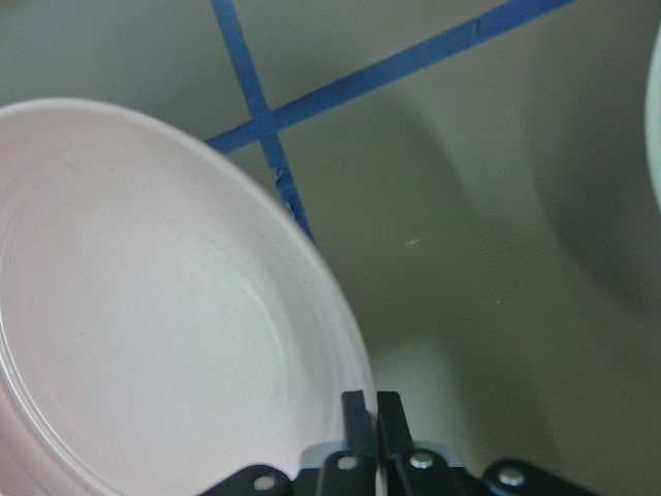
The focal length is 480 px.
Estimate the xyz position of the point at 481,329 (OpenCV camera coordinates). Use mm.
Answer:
(68, 36, 220)

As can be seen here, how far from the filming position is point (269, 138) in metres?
0.23

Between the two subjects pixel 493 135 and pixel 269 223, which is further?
pixel 493 135

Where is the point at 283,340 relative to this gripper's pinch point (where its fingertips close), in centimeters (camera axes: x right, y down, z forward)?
(-3.1, -2.4, 1.8)

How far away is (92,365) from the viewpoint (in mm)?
212

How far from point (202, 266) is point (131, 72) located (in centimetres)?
12.9

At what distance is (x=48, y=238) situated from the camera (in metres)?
0.19

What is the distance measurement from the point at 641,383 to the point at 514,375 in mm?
51

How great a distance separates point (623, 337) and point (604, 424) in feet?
0.14

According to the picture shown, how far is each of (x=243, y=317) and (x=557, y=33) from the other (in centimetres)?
16.2

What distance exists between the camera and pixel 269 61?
0.723 feet

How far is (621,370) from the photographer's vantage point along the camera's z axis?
8.10 inches

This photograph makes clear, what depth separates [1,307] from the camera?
21.1 centimetres

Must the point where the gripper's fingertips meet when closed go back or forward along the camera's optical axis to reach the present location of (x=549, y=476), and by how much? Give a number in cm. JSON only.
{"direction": "back", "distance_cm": 5.4}

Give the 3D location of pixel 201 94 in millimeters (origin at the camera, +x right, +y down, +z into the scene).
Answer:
(-64, -76, 235)

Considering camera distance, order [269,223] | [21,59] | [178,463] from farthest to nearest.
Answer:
1. [21,59]
2. [178,463]
3. [269,223]

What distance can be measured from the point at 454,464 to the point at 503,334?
0.11 m

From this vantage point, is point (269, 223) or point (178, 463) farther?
point (178, 463)

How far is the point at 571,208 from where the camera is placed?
196mm

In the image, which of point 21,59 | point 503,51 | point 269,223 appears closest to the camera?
point 269,223

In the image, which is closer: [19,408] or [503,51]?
[503,51]

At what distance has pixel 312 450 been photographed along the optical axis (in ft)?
0.44

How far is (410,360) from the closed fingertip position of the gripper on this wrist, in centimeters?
7.9

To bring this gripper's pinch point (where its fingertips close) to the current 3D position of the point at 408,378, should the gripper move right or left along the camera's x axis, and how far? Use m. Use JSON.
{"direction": "right", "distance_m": 0.025}

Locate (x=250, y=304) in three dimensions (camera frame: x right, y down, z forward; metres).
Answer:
(-0.031, 0.020, 0.178)

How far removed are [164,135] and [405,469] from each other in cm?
12.3

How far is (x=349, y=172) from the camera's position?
0.727 feet
